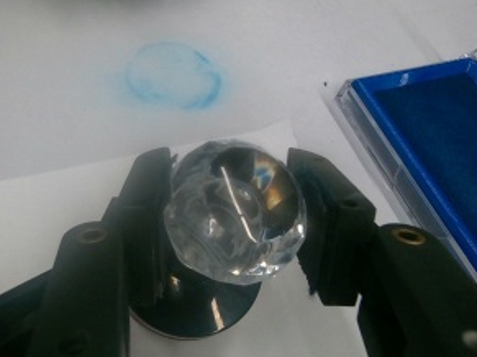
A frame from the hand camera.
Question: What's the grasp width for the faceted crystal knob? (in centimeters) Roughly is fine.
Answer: 3

